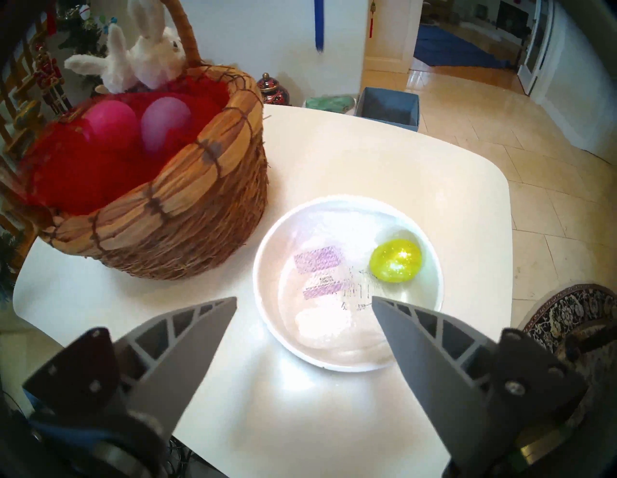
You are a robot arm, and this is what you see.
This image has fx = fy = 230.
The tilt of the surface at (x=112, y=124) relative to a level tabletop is 47 deg.
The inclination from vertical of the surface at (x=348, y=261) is 86 deg.
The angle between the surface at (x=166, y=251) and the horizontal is 78 deg.
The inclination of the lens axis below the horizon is 58 deg.
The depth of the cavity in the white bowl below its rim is 42 mm.
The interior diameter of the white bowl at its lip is 129 mm.
